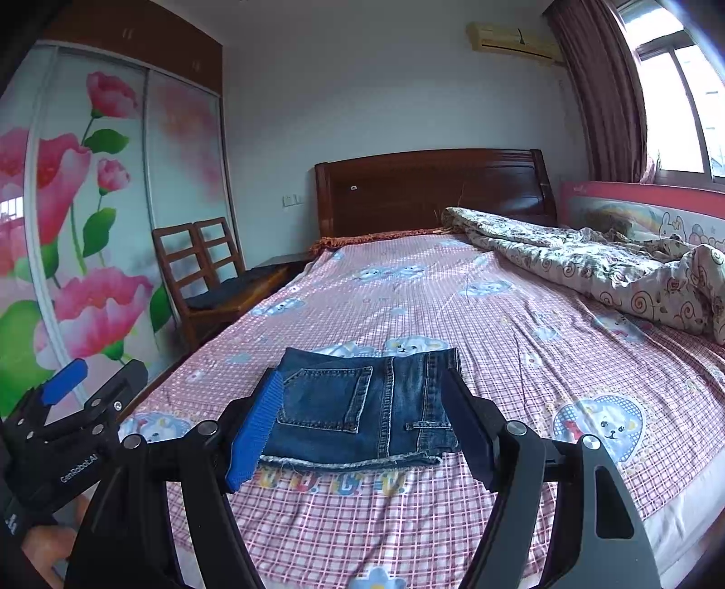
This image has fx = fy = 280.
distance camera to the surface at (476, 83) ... 62.5 inches
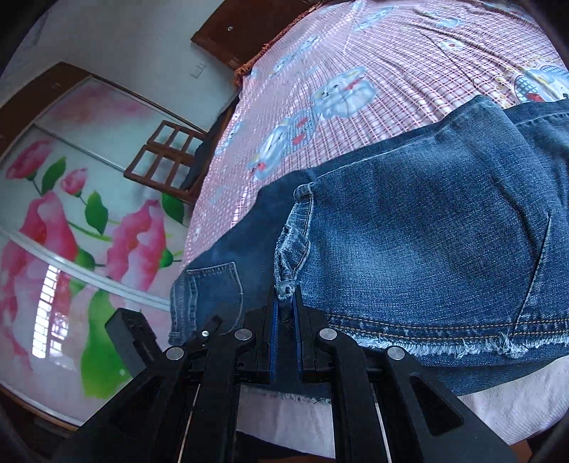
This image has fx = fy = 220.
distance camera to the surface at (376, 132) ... 8.0 inches
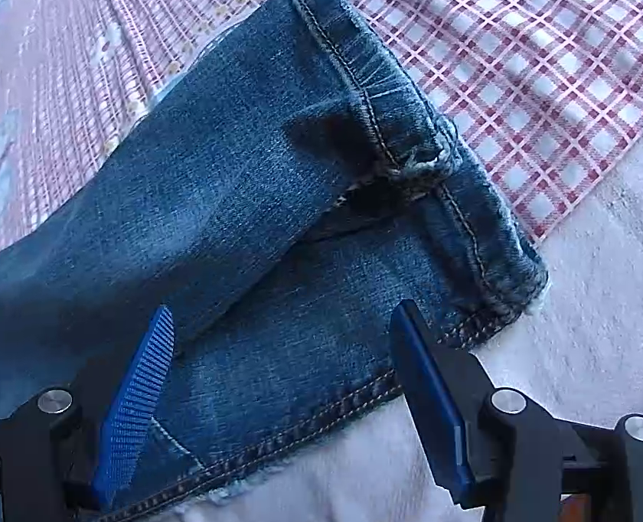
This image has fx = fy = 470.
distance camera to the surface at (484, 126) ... 6.4 inches
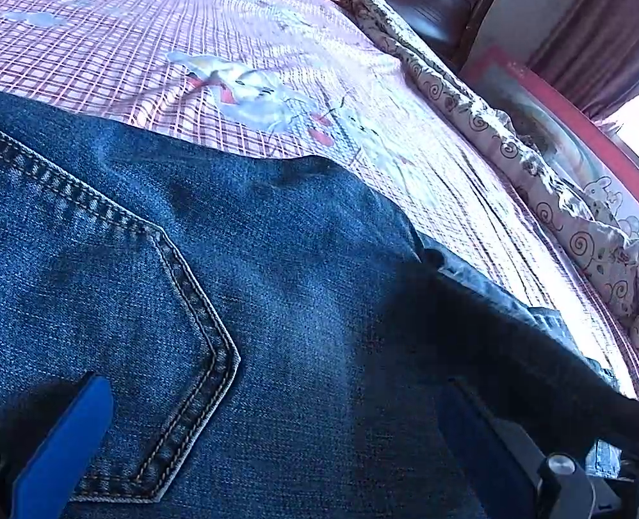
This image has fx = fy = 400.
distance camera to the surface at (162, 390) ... 4.0 inches
